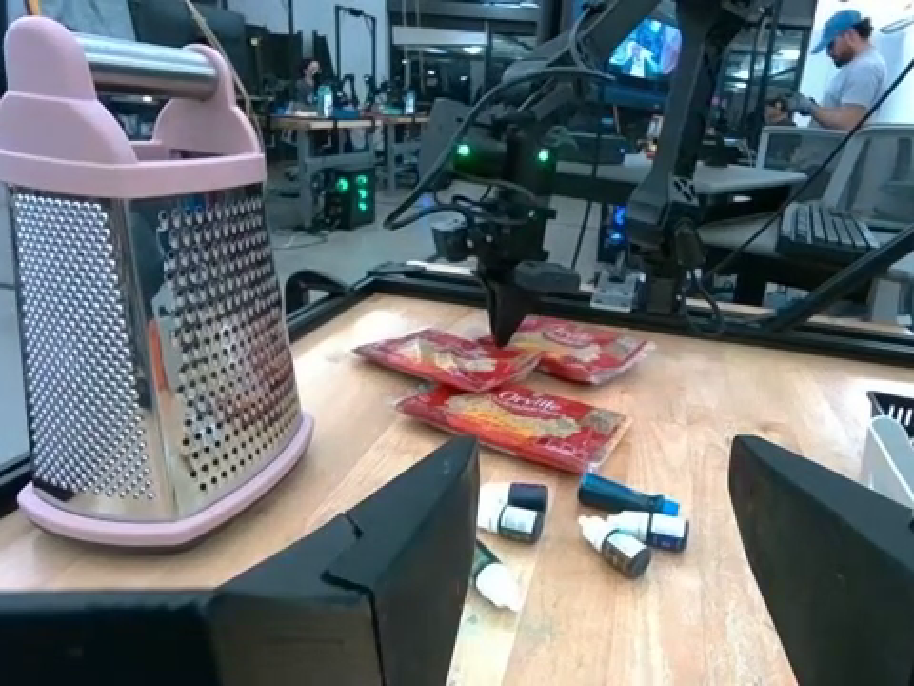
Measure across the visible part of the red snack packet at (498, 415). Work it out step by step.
Actual span: about 16.2 cm
Endpoints: (419, 393), (611, 447)
Span in the image = sqrt((611 - 419)^2 + (447 - 393)^2) = 199 px
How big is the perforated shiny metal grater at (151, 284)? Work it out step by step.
Actual span: about 25.5 cm
Endpoints: (133, 42), (172, 545)
Span in the image = sqrt((172 - 133)^2 + (545 - 42)^2) = 505 px
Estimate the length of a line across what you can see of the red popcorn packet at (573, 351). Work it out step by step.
Actual span: about 12.9 cm
Endpoints: (512, 338), (633, 365)
Span in the image = sqrt((633 - 512)^2 + (365 - 338)^2) = 124 px
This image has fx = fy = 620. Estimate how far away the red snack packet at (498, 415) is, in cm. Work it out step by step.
Distance = focal length * actual span / span in the image = 620 * 16.2 / 199 = 50.5 cm
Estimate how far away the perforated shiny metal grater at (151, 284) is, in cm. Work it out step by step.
Distance = focal length * actual span / span in the image = 620 * 25.5 / 505 = 31.3 cm
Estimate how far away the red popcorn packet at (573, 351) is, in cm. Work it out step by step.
Distance = focal length * actual span / span in the image = 620 * 12.9 / 124 = 64.5 cm
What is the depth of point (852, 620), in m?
0.071
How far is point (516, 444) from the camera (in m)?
0.445
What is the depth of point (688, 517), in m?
0.410
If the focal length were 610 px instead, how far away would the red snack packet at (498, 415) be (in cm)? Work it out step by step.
Distance = focal length * actual span / span in the image = 610 * 16.2 / 199 = 49.7 cm
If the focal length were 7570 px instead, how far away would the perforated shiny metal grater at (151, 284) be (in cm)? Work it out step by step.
Distance = focal length * actual span / span in the image = 7570 * 25.5 / 505 = 382.2 cm
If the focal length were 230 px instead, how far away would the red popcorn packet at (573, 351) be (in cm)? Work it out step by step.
Distance = focal length * actual span / span in the image = 230 * 12.9 / 124 = 23.9 cm
